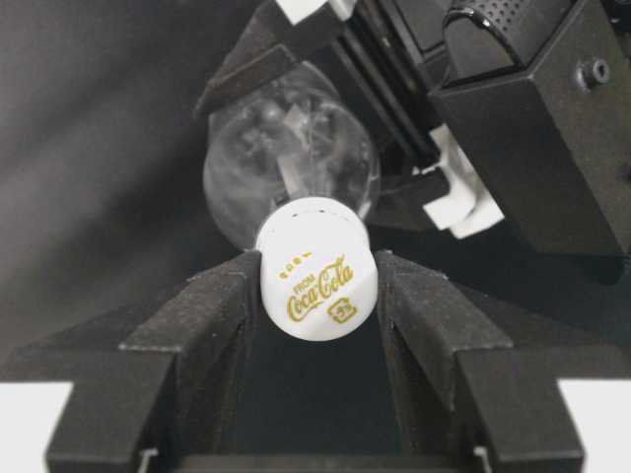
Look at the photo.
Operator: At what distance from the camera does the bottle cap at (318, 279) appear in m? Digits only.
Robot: 0.154
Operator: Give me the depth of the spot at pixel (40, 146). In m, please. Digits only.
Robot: 0.334
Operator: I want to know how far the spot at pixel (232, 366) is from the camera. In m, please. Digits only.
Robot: 0.136
